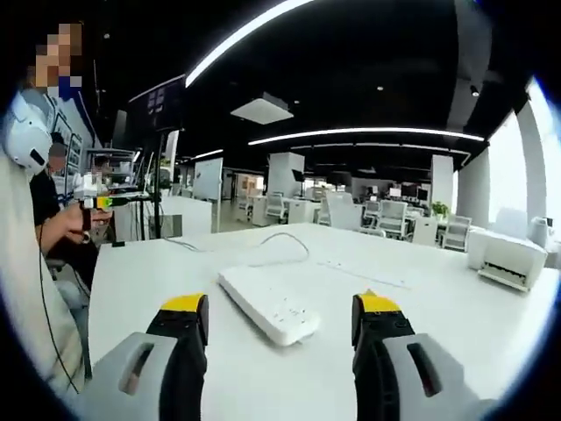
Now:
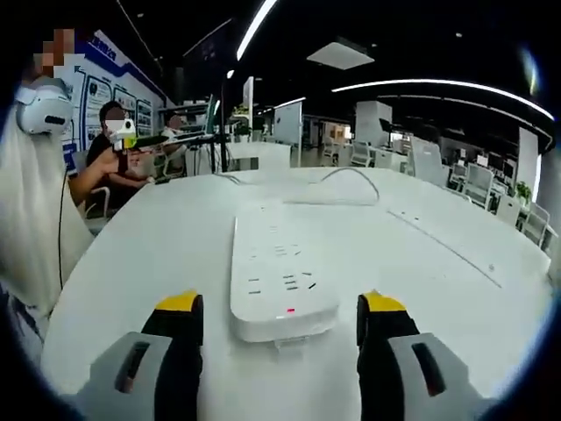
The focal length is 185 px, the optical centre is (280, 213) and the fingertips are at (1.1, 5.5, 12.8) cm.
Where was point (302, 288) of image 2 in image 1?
[300, 312]
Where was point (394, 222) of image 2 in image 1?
[325, 270]
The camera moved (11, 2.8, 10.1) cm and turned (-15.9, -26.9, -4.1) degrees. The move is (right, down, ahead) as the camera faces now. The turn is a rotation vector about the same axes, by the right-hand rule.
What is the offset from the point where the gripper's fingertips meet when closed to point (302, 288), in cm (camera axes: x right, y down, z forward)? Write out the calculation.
Same point in image 1: (300, 312)
Lens distortion: noticeable, but triangulation still works here
Without the rotation = (300, 312) rotated by (15.9, 26.9, 4.1) degrees = (386, 267)
Parallax in x = 386 - 302 = 84 px
Pixels from centre = 386 - 280 = 106 px
Depth = (focal length * move right - pixels from centre * move ahead) / parallax = (185 * 11 - 106 * 10.1) / 84 = (2035 - 1070.6) / 84 = 964.4 / 84 = 11.5 cm
Right of the camera ≈ 1.5 cm
Down from the camera ≈ 5.0 cm
Offset = (right, down, depth) - fingertips = (1.5, 5.0, 11.5) - (1.1, 5.5, 12.8) = (0.4, -0.5, -1.3) cm
Between the fingers? yes
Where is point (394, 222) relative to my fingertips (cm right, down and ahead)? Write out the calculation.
Same point in image 1: (325, 270)
Lens distortion: too large to triangulate
Depth ≈ 29.2 cm
Right of the camera ≈ 21.0 cm
Down from the camera ≈ 1.6 cm
Offset = (right, down, depth) - fingertips = (21.0, 1.6, 29.2) - (1.1, 5.5, 12.8) = (19.9, -3.9, 16.4) cm
Between the fingers? no
